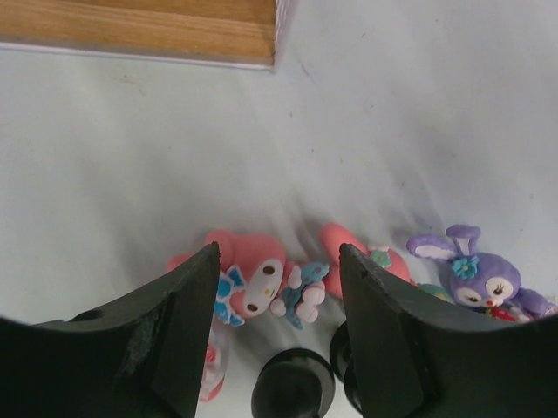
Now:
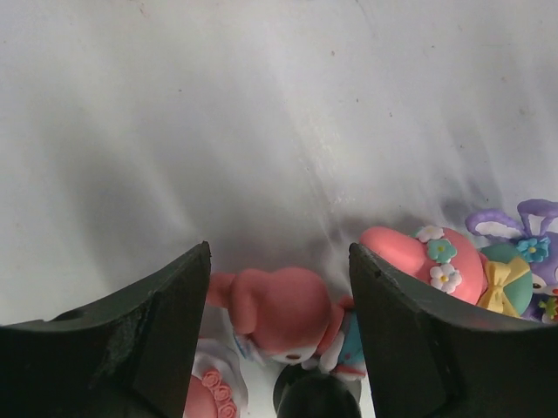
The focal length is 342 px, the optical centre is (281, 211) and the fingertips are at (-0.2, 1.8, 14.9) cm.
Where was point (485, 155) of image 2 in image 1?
[424, 190]
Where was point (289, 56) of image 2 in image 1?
[256, 117]
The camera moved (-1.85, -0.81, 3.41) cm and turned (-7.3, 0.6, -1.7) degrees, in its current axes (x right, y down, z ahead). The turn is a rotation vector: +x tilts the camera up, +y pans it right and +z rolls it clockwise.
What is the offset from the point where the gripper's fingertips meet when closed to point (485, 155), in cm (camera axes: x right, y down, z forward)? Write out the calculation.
Match in image 1: (424, 190)
Lens distortion: small
Corrected for the turn = (424, 190) rotated by (7.3, -0.6, 1.7) degrees = (423, 150)
Shift in x = 423 − 485 = -62 px
Pixels from centre = 423 − 281 = 142 px
Depth = (focal length × move right − pixels from centre × move ahead) / shift = (342 × (-1.85) − 142 × 3.41) / (-62) = (-632.7 − 484.22) / (-62) = -1116.92 / (-62) = 18.0 cm
Right of the camera = (x − centre x) × depth / focal length = (485 − 281) × 18.0 / 342 = 10.7 cm
Down from the camera = (y − centre y) × depth / focal length = (155 − 211) × 18.0 / 342 = -2.9 cm
Offset = (right, down, depth) − fingertips = (10.7, -2.9, 18.0) − (-0.2, 1.8, 14.9) = (10.9, -4.7, 3.1) cm
Between the fingers? no
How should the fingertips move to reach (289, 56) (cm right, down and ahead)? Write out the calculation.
Match in image 1: (256, 117)
Lens distortion: small
Corrected for the turn = (256, 117) rotated by (7.3, -0.6, 1.7) degrees = (255, 67)
Shift in x = 255 − 289 = -34 px
Pixels from centre = 255 − 281 = -26 px
Depth = (focal length × move right − pixels from centre × move ahead) / shift = (342 × (-1.85) − (-26) × 3.41) / (-34) = (-632.7 − (-88.66)) / (-34) = -544.04 / (-34) = 16.0 cm
Right of the camera = (x − centre x) × depth / focal length = (289 − 281) × 16.0 / 342 = 0.4 cm
Down from the camera = (y − centre y) × depth / focal length = (56 − 211) × 16.0 / 342 = -7.3 cm
Offset = (right, down, depth) − fingertips = (0.4, -7.3, 16.0) − (-0.2, 1.8, 14.9) = (0.6, -9.1, 1.1) cm
Between the fingers? no
